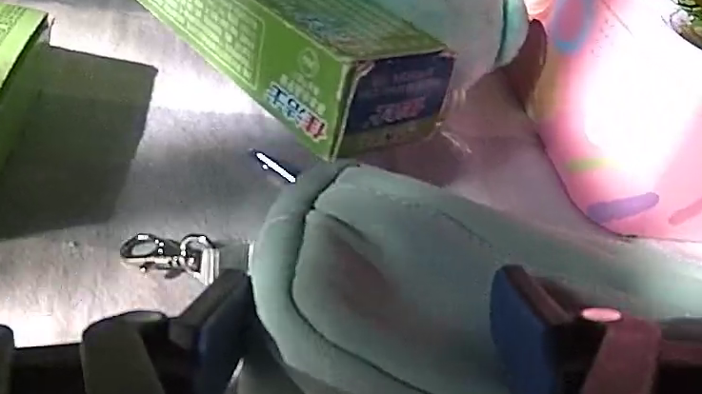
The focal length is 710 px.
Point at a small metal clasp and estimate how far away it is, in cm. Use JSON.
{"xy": [169, 252], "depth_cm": 17.6}
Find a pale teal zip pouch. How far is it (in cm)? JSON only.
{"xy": [416, 271], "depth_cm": 14.4}
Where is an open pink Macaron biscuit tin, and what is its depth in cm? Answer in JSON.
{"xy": [673, 119], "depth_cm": 20.5}
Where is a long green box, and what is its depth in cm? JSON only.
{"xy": [254, 14], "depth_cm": 19.8}
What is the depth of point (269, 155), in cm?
21.8
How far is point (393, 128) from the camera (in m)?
0.196
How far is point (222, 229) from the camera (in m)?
0.188
